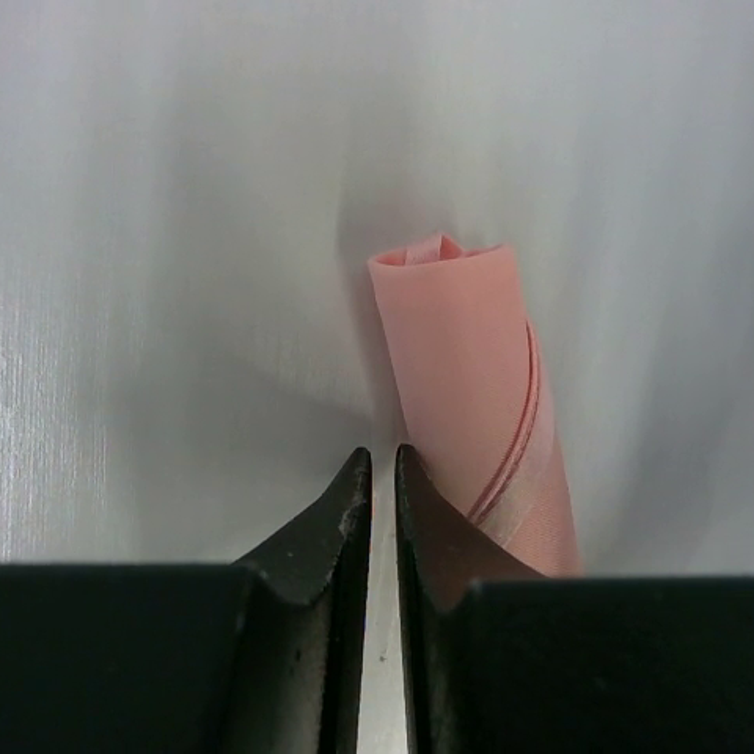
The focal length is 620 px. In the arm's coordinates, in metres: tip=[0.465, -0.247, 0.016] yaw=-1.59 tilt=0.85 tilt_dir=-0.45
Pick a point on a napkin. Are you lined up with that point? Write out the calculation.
Napkin: at (478, 401)
Going straight down, the gripper lands at: (369, 452)
Error right in the picture ≈ 0.020 m
Error up in the picture ≈ 0.014 m
Picture right, in the arm's axes = (cos(yaw), sin(yaw)) = (cos(-1.59), sin(-1.59)) = (-0.019, -1.000)
Picture up, in the arm's axes = (-sin(yaw), cos(yaw)) = (1.000, -0.019)
Move = error right × picture right + error up × picture up = 0.020 × (-0.019, -1.000) + 0.014 × (1.000, -0.019) = (0.014, -0.020) m
New position = tip + move = (0.465, -0.247) + (0.014, -0.020) = (0.479, -0.267) m
Distance to move = √(0.014² + (-0.020)²) = 0.024 m
Lined up (within 0.02 m)? 0.024 ≥ 0.02, so no
